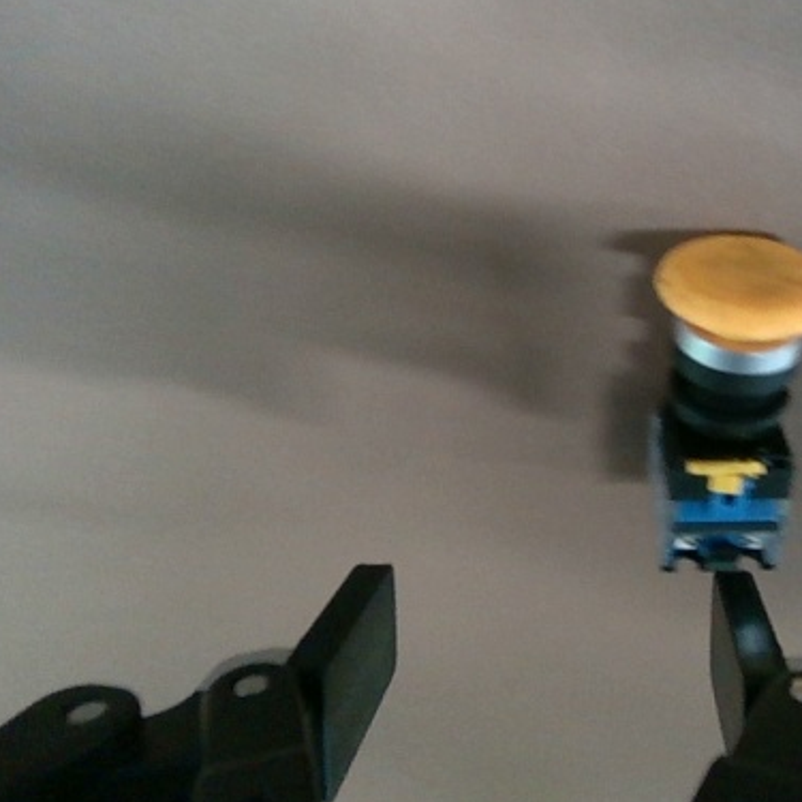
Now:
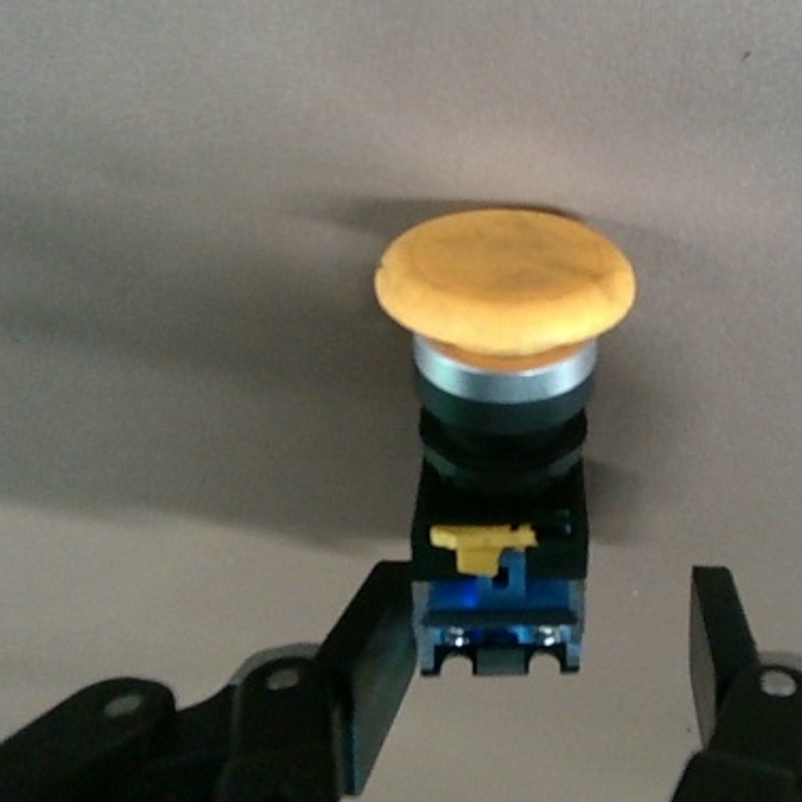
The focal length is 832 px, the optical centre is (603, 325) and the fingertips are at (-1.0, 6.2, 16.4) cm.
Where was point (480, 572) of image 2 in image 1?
[723, 492]
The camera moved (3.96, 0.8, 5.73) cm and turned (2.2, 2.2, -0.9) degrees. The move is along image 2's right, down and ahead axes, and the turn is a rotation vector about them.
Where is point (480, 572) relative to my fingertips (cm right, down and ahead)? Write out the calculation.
Match in image 1: (723, 492)
Lens distortion: small
With the camera's turn undone = (723, 492) rotated by (-2.2, -2.2, 0.9) degrees = (689, 526)
Shift in x = 689 − 480 = 209 px
Pixels from centre = 689 − 603 = 86 px
Depth = (focal length × move right − pixels from centre × move ahead) / shift = (832 × 3.96 − 86 × 5.73) / 209 = (3294.72 − 492.78) / 209 = 2801.94 / 209 = 13.4 cm
Right of the camera = (x − centre x) × depth / focal length = (480 − 603) × 13.4 / 832 = -2.0 cm
Down from the camera = (y − centre y) × depth / focal length = (572 − 325) × 13.4 / 832 = 4.0 cm
Offset = (right, down, depth) − fingertips = (-2.0, 4.0, 13.4) − (-1.0, 6.2, 16.4) = (-1.0, -2.2, -3.0) cm
Would closing now pinch that exact spot? no
